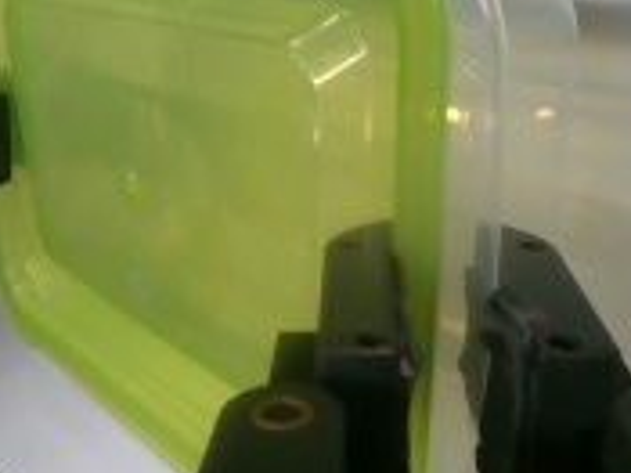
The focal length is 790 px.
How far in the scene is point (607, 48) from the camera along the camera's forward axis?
168mm

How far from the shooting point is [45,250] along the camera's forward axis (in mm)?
202

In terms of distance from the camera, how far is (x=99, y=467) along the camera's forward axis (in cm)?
23.0

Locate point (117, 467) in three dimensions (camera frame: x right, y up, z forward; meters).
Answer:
(-0.057, -0.066, 0.226)

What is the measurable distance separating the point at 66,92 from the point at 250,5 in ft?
0.221

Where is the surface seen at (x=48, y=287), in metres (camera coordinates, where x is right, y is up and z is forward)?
(-0.067, -0.013, 0.201)

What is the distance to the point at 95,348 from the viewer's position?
18.7 cm

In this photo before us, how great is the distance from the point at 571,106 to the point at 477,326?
0.319 ft

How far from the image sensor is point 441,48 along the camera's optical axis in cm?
8.3

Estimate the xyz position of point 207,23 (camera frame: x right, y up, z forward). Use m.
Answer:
(-0.019, 0.039, 0.144)

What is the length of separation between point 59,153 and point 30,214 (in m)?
0.021

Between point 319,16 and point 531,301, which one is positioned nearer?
point 531,301

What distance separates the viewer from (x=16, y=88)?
0.194 meters

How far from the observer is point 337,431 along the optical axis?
0.067m

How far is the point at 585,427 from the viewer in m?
0.073

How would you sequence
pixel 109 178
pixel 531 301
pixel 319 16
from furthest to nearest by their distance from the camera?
pixel 109 178
pixel 319 16
pixel 531 301

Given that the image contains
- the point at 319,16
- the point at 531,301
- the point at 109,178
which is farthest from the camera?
the point at 109,178

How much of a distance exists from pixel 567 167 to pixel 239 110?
71 mm

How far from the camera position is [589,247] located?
15.7 cm

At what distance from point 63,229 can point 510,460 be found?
0.478ft
